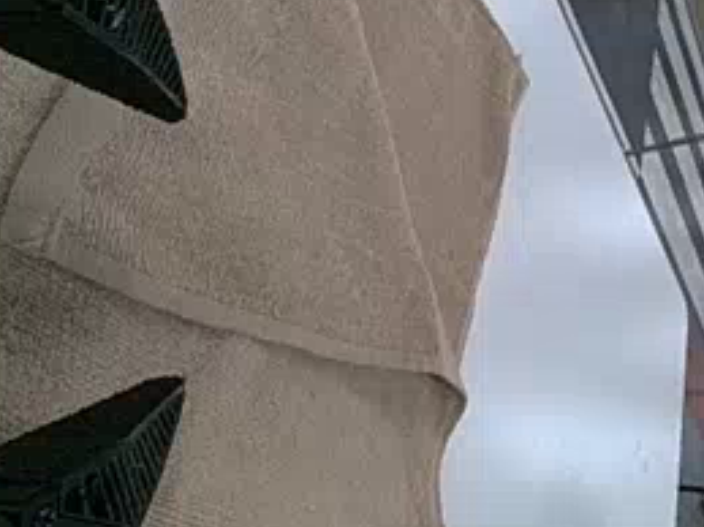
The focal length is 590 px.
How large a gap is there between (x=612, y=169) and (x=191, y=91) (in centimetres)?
55.2

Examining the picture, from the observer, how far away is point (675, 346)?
0.775 meters

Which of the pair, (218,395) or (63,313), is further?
(218,395)

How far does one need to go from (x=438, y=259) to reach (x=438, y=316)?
0.048 m

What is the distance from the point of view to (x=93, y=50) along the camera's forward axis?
14.9 centimetres

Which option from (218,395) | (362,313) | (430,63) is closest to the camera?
(218,395)

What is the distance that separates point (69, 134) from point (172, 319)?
7.5 cm

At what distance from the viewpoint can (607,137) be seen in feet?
2.153

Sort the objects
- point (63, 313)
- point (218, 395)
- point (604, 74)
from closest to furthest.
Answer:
point (63, 313) → point (218, 395) → point (604, 74)

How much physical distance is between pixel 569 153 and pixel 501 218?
0.561 feet

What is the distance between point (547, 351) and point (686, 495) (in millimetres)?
4074

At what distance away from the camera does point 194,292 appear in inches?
9.38

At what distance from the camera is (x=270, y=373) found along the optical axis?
0.265 meters

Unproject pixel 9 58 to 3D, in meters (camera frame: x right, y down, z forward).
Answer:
(-0.112, -0.068, 0.203)

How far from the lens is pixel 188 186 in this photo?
24.0 centimetres

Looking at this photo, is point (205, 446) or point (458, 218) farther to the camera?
point (458, 218)

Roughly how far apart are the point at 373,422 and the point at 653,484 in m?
0.500

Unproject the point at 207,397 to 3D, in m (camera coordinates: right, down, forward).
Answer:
(-0.056, 0.053, 0.240)

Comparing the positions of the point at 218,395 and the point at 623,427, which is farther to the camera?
the point at 623,427

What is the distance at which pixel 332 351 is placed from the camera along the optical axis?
0.289 m

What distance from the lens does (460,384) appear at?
37.1cm

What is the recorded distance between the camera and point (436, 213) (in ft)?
1.250

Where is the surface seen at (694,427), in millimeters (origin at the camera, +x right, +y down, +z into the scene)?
(2545, 1226, 4150)
